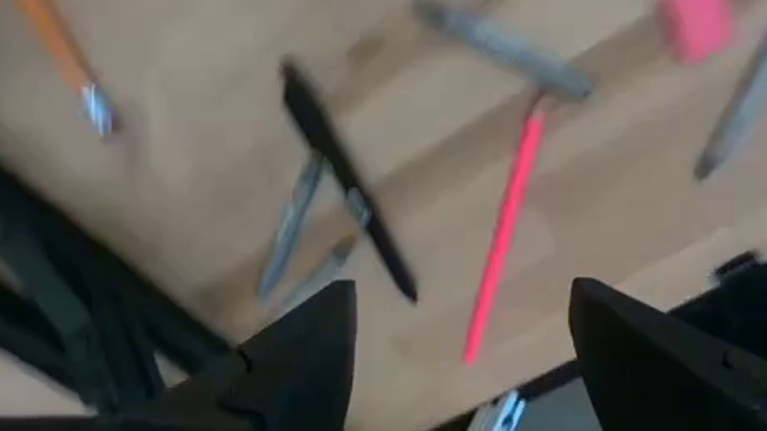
Operator: To line the black pen @ x=348, y=194 up horizontally with the pink stick @ x=505, y=224 in the image, which way should it not slide, right or left?
Robot: left
Operator: If the pink stick @ x=505, y=224 were pushed to the left in the image, would it end up nearer the photo's centre?
Robot: yes
Operator: Should a stitched panorama frame go on the right or left edge to reveal more space on the side of the gripper opposite the black pen @ x=348, y=194?
Robot: right
